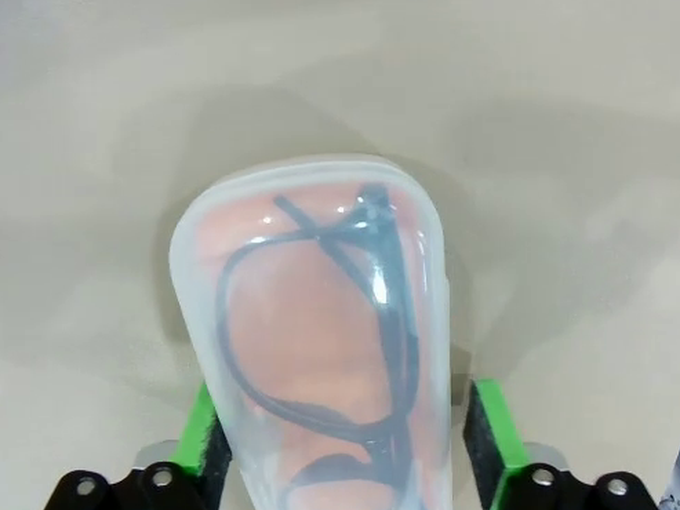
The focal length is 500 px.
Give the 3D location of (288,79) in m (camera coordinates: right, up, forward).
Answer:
(-0.012, 0.042, 0.113)

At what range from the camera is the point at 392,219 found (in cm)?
11.1

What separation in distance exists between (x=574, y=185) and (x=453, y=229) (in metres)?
0.04

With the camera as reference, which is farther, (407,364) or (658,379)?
(658,379)

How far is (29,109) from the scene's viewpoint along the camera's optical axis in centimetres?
11.1

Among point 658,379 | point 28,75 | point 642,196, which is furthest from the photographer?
point 658,379

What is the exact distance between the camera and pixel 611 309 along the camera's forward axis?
0.14 m

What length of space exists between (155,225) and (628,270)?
0.14 m

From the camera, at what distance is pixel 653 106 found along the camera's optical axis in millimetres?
118

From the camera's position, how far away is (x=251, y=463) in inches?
5.00

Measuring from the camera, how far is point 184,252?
117mm

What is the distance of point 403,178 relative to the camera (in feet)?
0.38

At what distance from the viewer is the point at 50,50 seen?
4.14 inches

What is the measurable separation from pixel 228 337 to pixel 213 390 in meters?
0.02

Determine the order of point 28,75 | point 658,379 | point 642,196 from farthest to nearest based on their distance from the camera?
point 658,379 > point 642,196 > point 28,75

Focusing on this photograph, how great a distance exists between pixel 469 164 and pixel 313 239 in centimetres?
4.6

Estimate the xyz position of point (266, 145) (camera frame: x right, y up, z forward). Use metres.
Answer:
(-0.018, 0.027, 0.120)

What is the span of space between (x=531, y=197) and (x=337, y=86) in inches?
2.35

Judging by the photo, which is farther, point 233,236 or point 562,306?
point 562,306

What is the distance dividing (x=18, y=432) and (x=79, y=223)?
3.80 inches

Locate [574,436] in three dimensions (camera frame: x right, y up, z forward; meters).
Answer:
(0.089, -0.069, 0.166)

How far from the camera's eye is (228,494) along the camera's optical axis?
0.17 metres

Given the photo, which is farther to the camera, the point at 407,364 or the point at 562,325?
the point at 562,325
